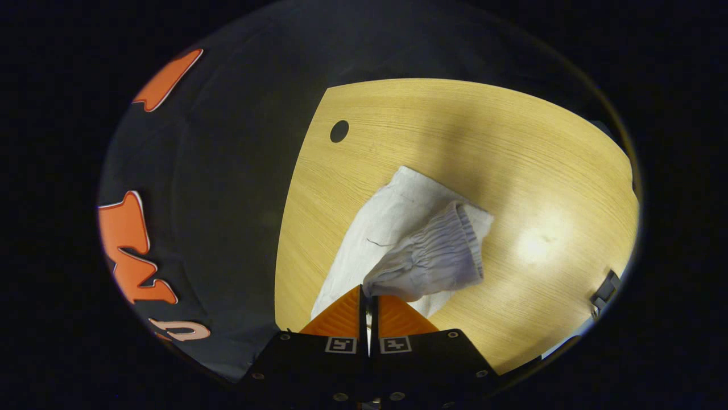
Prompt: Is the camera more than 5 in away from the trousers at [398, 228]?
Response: yes

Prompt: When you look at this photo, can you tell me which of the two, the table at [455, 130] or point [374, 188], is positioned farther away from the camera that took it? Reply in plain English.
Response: Ranking the table at [455, 130] and point [374, 188] by depth, the farther comes out as point [374, 188].

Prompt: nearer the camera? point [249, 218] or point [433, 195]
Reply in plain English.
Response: Between point [433, 195] and point [249, 218], the nearer to the camera turns out to be point [433, 195].

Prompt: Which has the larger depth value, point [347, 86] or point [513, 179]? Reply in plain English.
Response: From the camera's viewpoint, the farther of point [347, 86] and point [513, 179] is point [347, 86].

